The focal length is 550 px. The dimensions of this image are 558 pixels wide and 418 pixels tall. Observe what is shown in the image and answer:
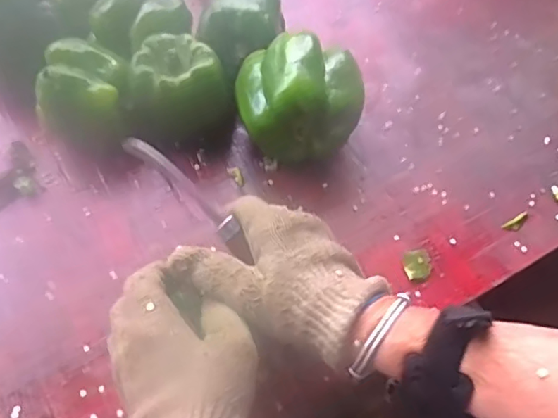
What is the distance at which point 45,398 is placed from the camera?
39.1 centimetres

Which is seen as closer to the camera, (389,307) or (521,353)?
(521,353)

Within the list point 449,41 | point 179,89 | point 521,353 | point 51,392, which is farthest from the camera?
point 449,41

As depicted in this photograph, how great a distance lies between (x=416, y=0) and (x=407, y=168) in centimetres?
21.1

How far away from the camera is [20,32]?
508 mm

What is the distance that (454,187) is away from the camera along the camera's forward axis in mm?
464

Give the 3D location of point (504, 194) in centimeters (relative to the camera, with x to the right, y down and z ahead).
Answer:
(18.8, -1.2, 45.5)

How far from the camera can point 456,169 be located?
1.555 feet

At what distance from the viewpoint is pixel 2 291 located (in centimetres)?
43.3

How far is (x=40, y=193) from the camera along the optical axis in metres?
0.473

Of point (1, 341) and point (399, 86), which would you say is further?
point (399, 86)

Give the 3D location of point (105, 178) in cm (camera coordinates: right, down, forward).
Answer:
(-14.7, -2.6, 47.2)

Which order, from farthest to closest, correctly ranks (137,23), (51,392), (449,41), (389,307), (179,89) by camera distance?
1. (449,41)
2. (137,23)
3. (179,89)
4. (51,392)
5. (389,307)

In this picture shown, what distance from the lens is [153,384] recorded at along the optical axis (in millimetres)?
303

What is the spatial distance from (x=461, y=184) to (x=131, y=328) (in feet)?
0.969

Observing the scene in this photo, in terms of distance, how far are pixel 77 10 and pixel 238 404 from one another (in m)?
0.410

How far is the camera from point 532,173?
0.466m

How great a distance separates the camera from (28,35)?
0.512m

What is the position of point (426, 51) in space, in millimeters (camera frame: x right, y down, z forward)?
(146, -156, 544)

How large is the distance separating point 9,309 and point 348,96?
12.08 inches

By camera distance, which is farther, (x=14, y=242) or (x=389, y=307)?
(x=14, y=242)

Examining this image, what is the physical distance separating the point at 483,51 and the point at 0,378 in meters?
0.507

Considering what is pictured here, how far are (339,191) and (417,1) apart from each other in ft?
0.803
